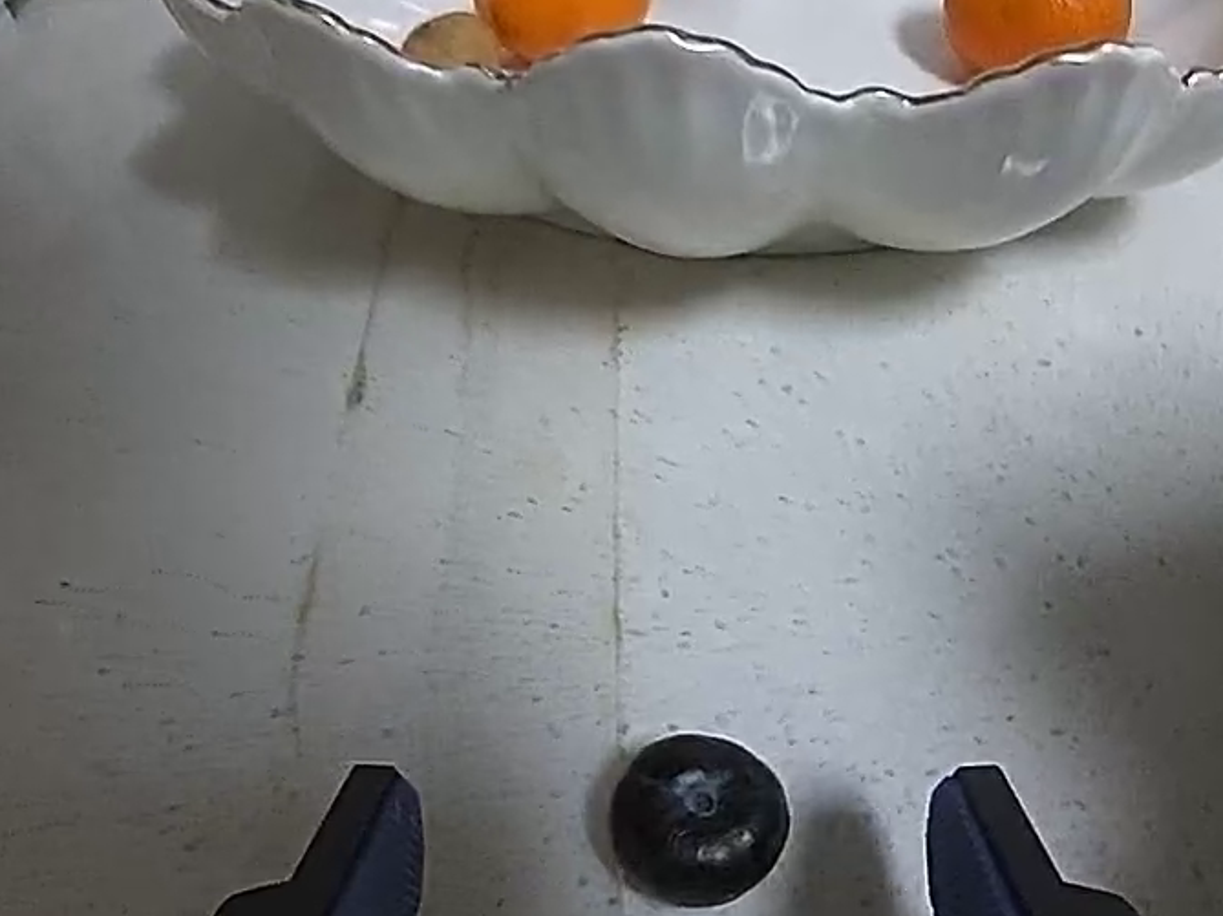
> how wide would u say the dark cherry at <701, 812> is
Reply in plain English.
The dark cherry at <701, 812> is roughly 0.022 m across.
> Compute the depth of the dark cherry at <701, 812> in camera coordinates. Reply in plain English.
The dark cherry at <701, 812> is at a depth of 0.133 m.
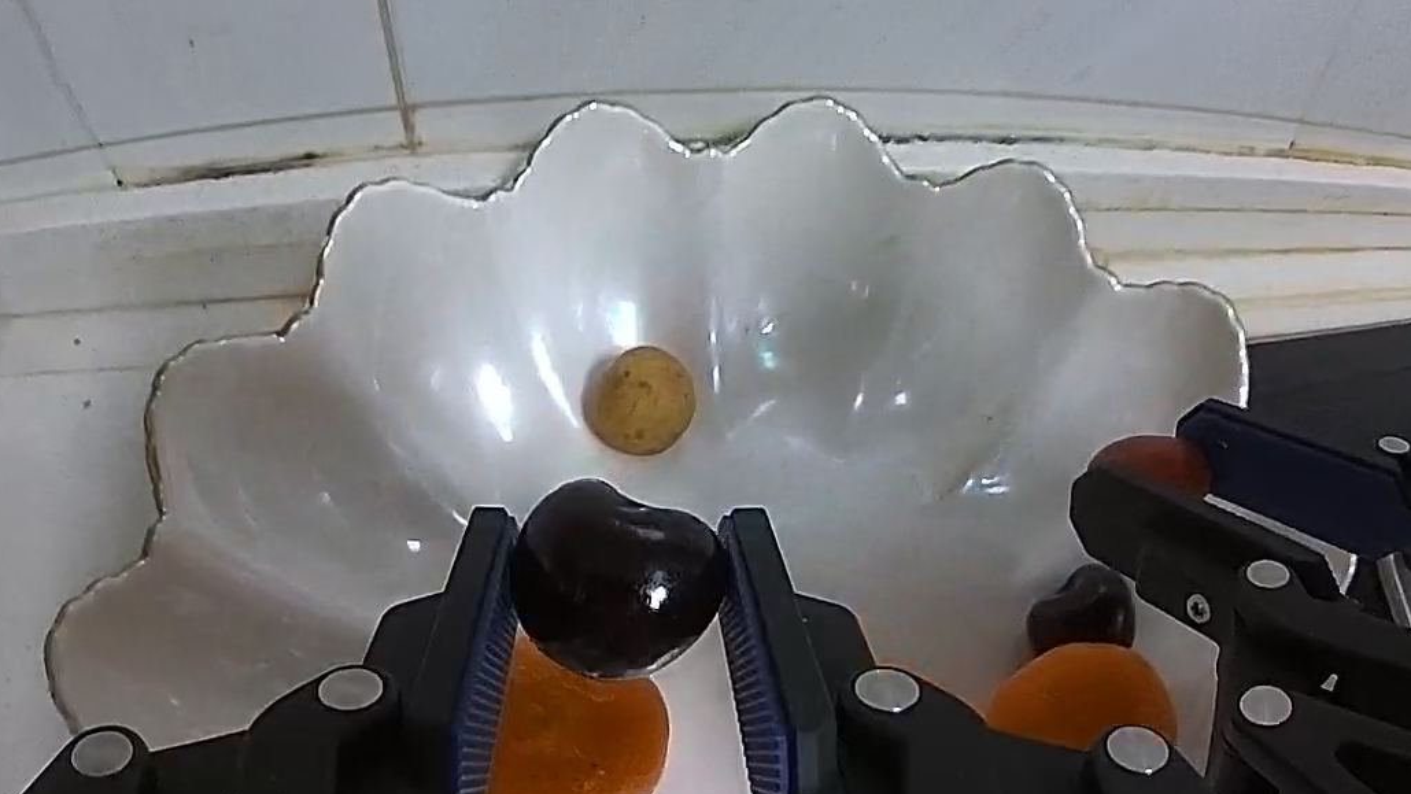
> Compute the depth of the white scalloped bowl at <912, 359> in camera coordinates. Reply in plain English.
The white scalloped bowl at <912, 359> is at a depth of 0.230 m.
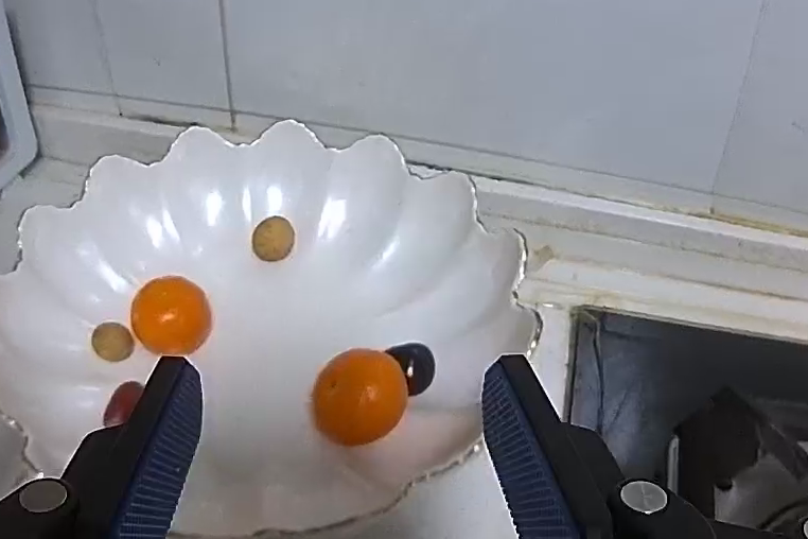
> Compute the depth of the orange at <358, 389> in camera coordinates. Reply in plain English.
The orange at <358, 389> is at a depth of 0.287 m.
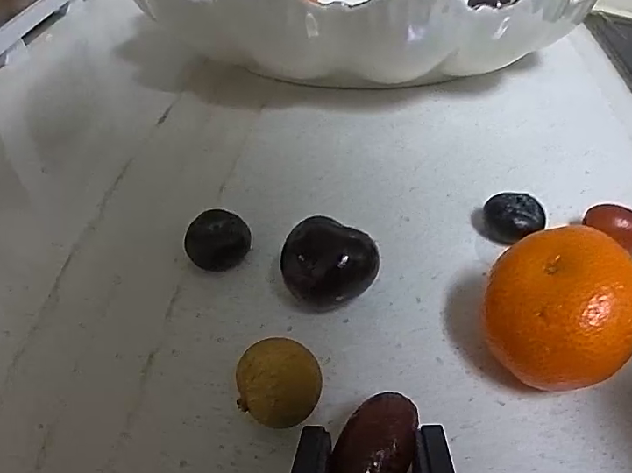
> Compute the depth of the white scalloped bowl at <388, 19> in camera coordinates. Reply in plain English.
The white scalloped bowl at <388, 19> is at a depth of 0.188 m.
